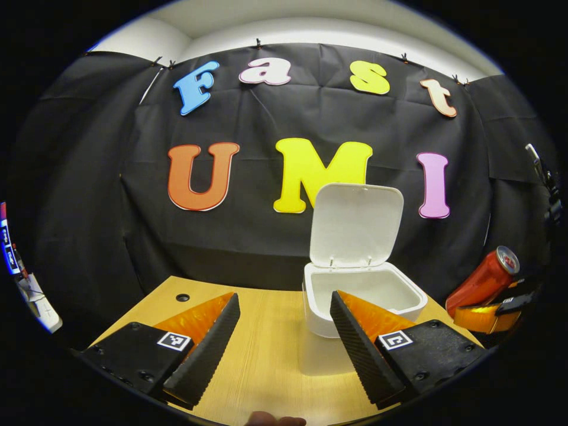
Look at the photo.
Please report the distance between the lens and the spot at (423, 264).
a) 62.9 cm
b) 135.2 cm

a)

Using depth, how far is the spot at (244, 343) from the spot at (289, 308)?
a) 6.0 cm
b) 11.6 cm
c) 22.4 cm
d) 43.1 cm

c)

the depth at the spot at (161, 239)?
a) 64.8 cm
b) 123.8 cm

a)

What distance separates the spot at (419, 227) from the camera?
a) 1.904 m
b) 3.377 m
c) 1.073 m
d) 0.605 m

d)

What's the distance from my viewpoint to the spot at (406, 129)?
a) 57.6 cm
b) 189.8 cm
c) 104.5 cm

a)

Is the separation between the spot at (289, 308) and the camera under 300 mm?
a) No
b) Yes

a)

